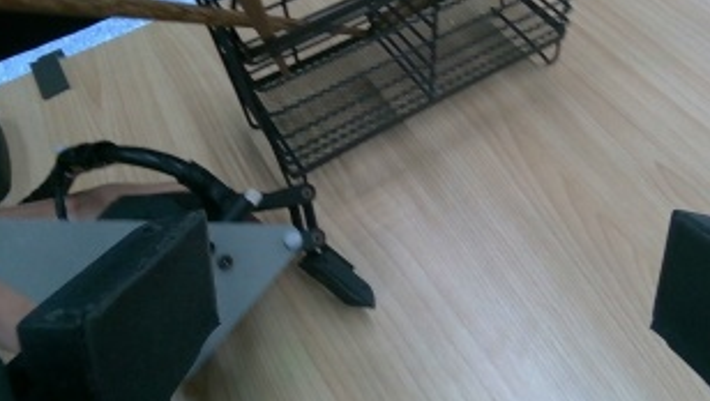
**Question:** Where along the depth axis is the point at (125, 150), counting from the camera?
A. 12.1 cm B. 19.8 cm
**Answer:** B. 19.8 cm

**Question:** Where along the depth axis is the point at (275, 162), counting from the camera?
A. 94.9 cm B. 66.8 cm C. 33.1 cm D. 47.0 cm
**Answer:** C. 33.1 cm

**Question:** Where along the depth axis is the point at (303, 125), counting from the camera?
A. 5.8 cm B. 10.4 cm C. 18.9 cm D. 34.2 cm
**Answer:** D. 34.2 cm

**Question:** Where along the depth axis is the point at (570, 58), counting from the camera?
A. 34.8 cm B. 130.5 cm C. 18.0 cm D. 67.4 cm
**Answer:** A. 34.8 cm

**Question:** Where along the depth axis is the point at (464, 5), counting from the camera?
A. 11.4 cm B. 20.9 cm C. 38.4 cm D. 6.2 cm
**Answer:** C. 38.4 cm

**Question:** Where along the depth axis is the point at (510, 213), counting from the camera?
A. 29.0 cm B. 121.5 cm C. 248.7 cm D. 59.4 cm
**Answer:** A. 29.0 cm

